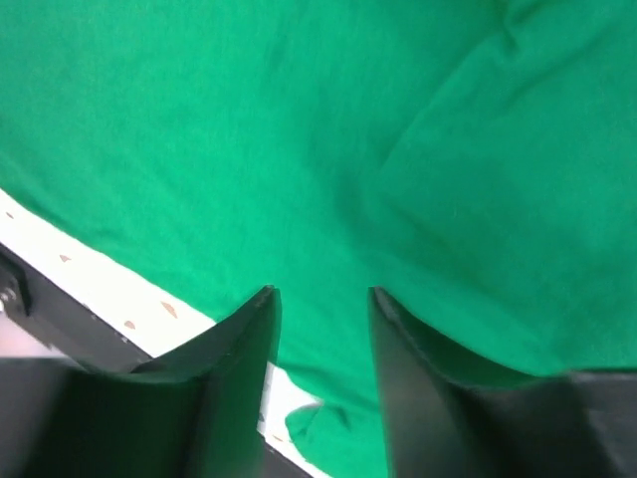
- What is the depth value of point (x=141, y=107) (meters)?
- 0.19m.
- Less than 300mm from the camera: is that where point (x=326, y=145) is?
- Yes.
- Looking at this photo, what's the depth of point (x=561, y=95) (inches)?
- Estimated at 4in.
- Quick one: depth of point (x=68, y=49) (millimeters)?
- The camera is 188mm from point (x=68, y=49).
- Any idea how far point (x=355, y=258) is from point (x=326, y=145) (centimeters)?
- About 5cm apart.
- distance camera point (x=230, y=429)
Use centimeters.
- Looks like 7cm.
